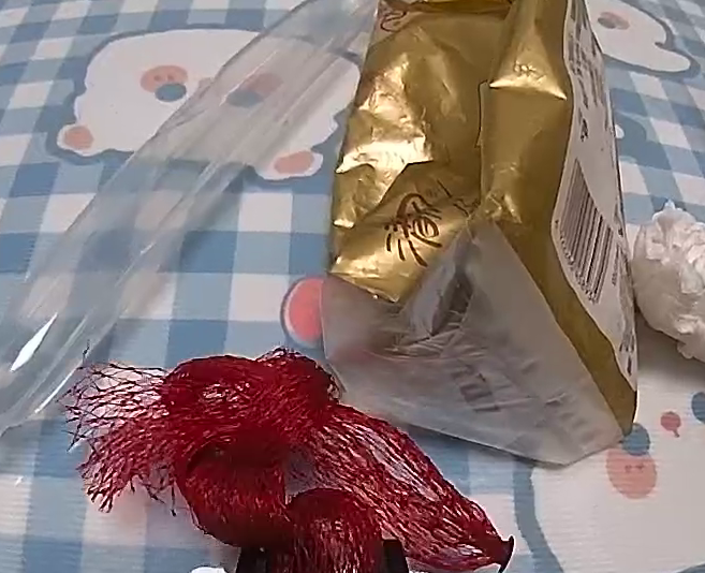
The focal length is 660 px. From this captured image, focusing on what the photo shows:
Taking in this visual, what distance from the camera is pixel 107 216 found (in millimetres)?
184

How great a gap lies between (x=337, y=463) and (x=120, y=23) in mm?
210

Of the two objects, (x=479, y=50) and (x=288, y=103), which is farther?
(x=288, y=103)

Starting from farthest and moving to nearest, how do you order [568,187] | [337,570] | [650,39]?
[650,39] → [568,187] → [337,570]

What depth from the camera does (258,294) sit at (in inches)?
6.80

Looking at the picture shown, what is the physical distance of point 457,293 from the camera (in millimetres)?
112

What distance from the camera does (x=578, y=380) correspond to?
131 mm

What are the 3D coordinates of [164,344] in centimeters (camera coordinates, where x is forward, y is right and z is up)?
(16.2, -4.7, -1.4)

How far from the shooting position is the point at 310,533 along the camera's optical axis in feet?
0.33

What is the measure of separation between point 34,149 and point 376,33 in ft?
0.39

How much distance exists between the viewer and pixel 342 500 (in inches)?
4.14

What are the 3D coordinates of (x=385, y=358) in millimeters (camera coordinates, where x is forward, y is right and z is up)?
(129, 7, -14)

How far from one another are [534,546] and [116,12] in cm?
24.7

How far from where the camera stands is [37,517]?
0.439ft

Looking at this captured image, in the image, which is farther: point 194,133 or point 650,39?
point 650,39

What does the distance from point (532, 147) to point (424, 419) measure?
2.50 inches

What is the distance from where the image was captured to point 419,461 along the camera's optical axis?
0.12m

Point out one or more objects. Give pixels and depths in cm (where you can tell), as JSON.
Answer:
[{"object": "gold snack bag", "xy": [494, 166], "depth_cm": 11.2}, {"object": "clear plastic tube", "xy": [151, 209]}, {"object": "red mesh net bag", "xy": [279, 457]}]
